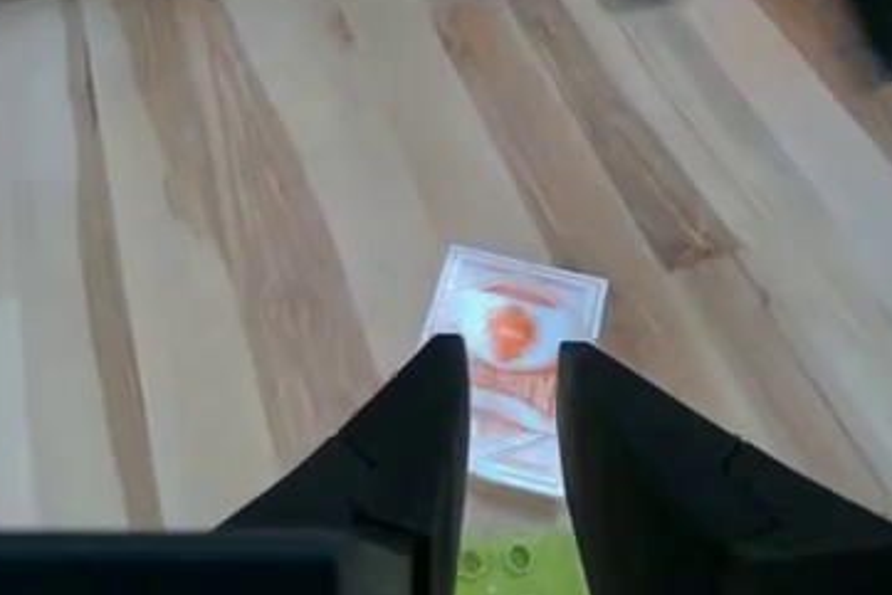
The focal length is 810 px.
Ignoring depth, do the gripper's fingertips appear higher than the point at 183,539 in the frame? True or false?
true
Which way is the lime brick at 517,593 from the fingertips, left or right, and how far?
right 1.4 centimetres
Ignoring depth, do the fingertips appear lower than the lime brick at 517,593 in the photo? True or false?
false
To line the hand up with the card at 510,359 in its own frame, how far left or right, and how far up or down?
right 1.6 centimetres and down 9.6 centimetres
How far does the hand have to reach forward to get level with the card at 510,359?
17.1 centimetres
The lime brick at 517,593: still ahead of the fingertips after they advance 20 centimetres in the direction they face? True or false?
false
